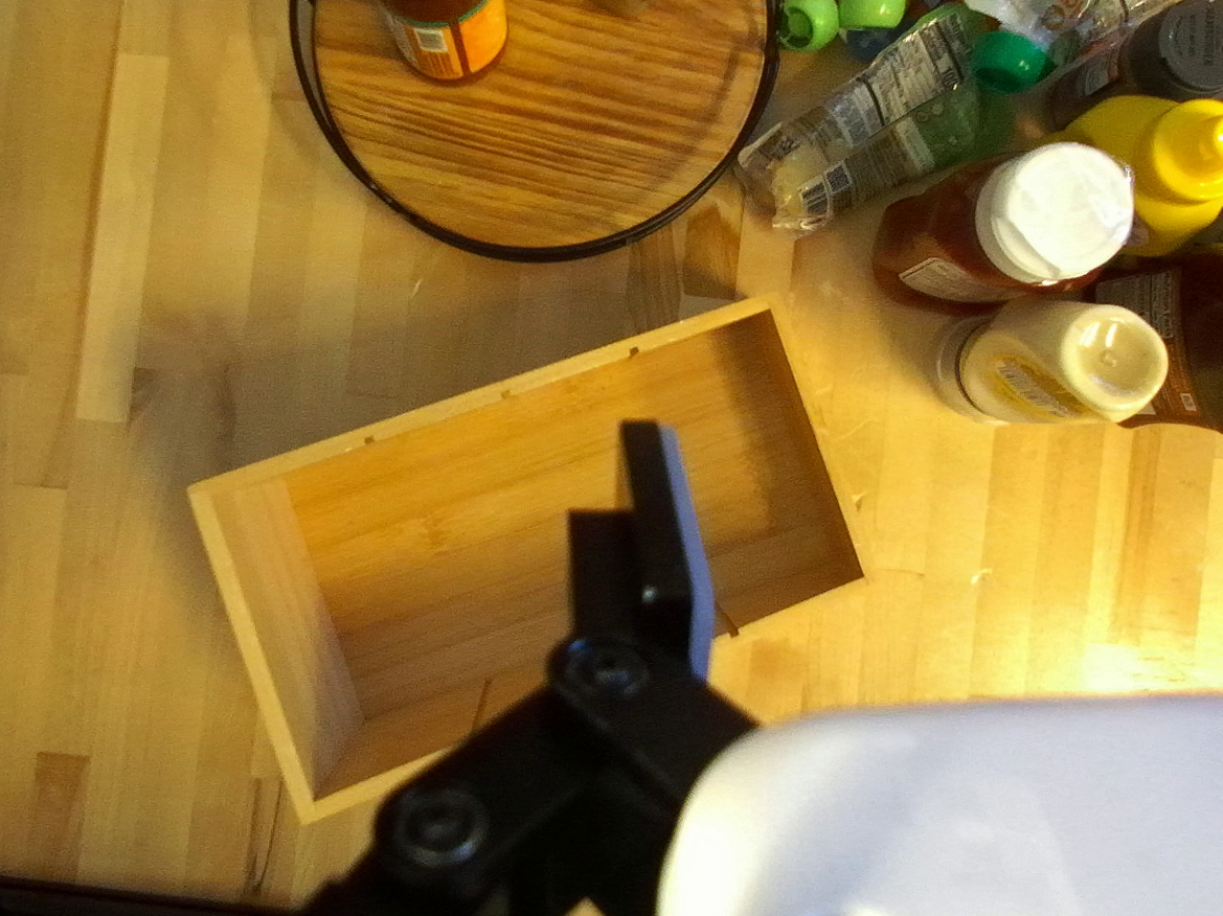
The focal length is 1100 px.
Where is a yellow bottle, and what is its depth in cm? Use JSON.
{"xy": [1185, 143], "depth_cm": 43.1}
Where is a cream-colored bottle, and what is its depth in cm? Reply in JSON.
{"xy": [1060, 363], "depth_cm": 43.4}
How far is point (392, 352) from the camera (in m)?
0.575
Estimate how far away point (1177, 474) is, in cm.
56.6
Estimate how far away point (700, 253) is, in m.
0.573
